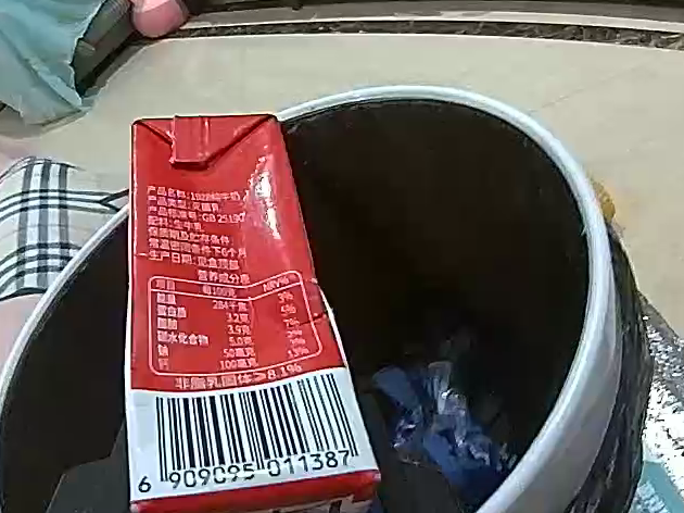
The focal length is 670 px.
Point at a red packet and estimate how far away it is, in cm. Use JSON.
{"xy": [254, 475], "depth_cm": 8.1}
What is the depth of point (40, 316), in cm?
24.6
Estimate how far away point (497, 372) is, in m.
0.246
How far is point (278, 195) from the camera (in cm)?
12.2
